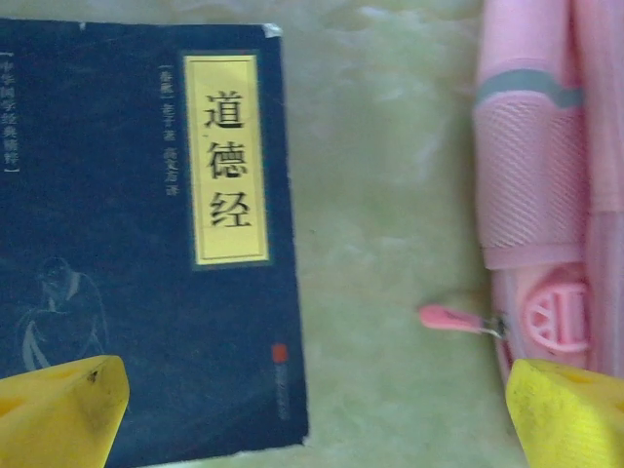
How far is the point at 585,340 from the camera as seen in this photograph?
19.1 centimetres

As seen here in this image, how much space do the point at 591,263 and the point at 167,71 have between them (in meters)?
0.22

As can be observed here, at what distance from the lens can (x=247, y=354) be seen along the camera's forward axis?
16.4cm

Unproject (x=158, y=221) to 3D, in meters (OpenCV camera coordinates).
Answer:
(-0.064, -0.005, 0.160)

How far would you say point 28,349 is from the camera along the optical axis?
0.484 feet

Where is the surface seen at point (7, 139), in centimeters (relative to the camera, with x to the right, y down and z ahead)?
(-12.0, -3.7, 14.9)

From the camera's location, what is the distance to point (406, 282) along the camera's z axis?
0.672 ft

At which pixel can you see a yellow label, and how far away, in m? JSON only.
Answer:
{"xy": [226, 161], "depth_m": 0.167}

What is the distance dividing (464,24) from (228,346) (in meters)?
0.22

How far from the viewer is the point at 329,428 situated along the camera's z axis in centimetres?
19.0

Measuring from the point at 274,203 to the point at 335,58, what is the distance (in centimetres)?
8.9

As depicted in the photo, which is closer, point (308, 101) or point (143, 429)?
point (143, 429)

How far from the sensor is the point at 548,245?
189 mm

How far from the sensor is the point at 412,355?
20.4cm

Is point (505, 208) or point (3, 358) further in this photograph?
point (505, 208)

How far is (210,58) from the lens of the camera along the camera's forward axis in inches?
6.55

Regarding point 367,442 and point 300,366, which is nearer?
point 300,366
